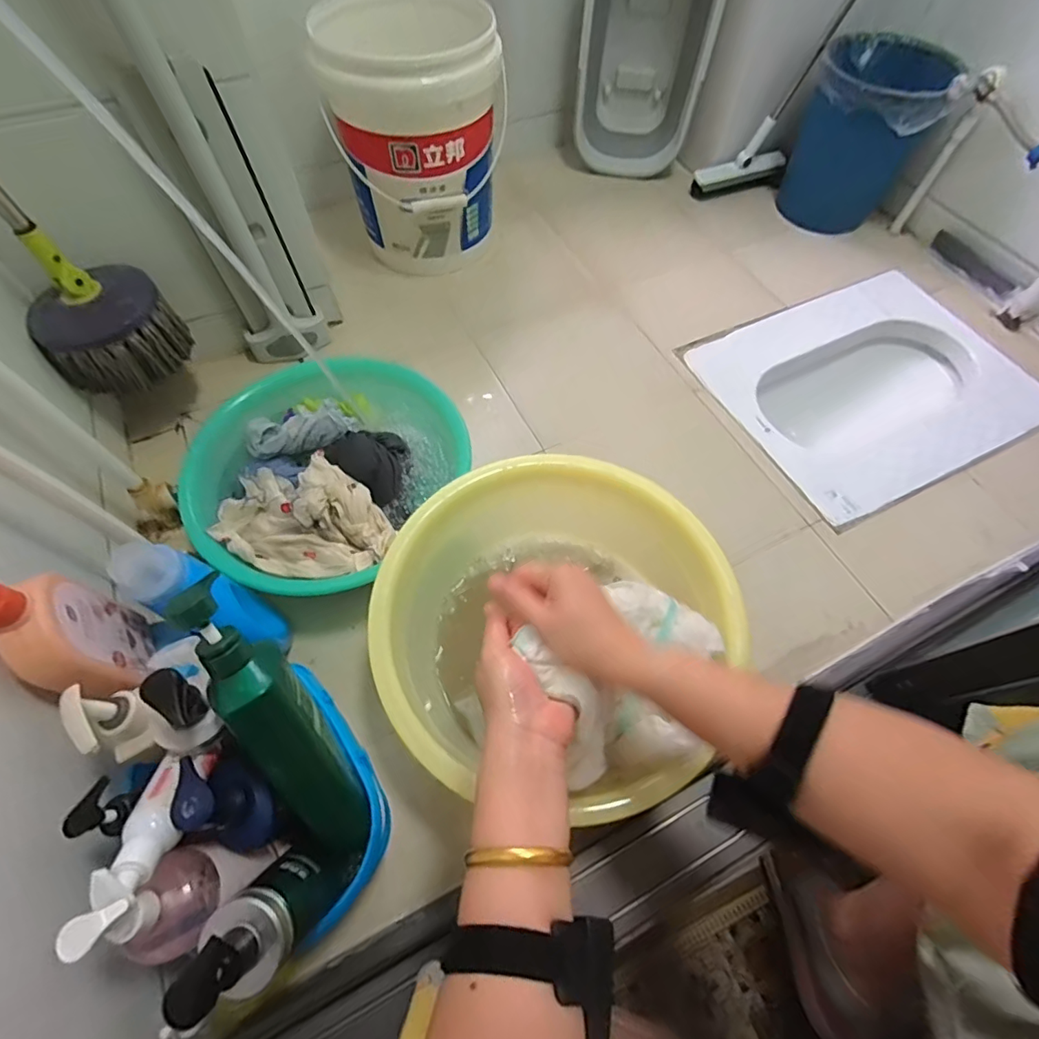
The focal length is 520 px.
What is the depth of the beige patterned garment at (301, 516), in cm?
66.9
